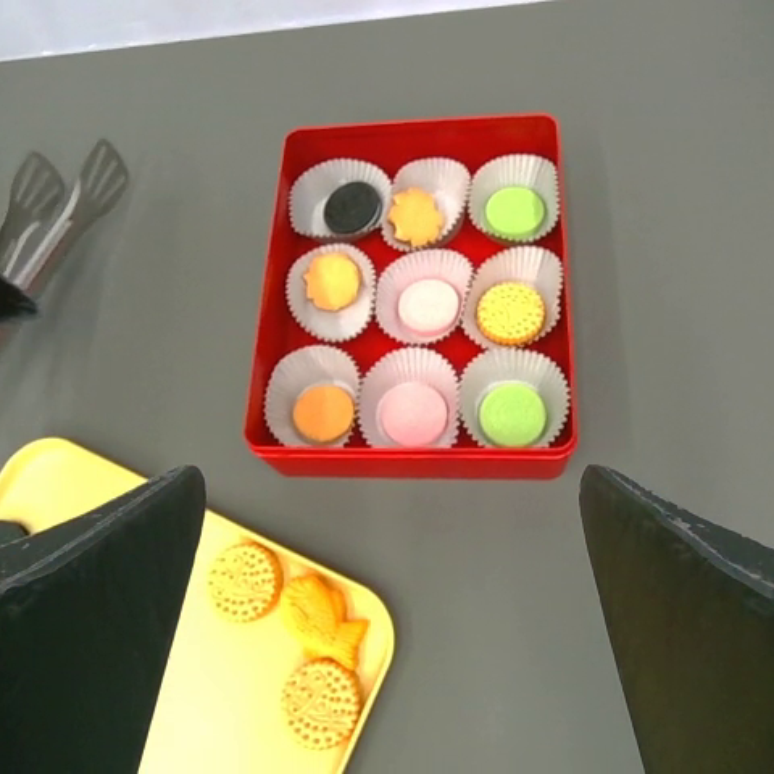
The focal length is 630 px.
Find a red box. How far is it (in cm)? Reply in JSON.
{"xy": [473, 141], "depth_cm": 47.1}
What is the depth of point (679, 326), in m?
0.435
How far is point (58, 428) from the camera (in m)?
0.470
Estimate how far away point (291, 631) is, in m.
0.377
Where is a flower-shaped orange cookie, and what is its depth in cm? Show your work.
Pixel: (415, 216)
Edge pixels: (393, 228), (435, 207)
Size in the image = √((435 − 393)² + (228 − 207)²) = 47 px
Real size ≈ 3.6 cm
Distance = focal length × real size ÷ size in the image = 630 × 3.6 ÷ 47 = 48.3 cm
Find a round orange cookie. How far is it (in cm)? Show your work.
Pixel: (511, 310)
Edge pixels: (476, 313), (545, 313)
Size in the image = 545 − 476 = 69 px
Real size ≈ 4.8 cm
Distance = focal length × real size ÷ size in the image = 630 × 4.8 ÷ 69 = 43.8 cm
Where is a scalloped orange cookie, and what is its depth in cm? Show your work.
Pixel: (247, 576)
Edge pixels: (217, 609), (273, 553)
Size in the image = √((273 − 217)² + (609 − 553)²) = 79 px
Real size ≈ 4.8 cm
Distance = focal length × real size ÷ size in the image = 630 × 4.8 ÷ 79 = 38.3 cm
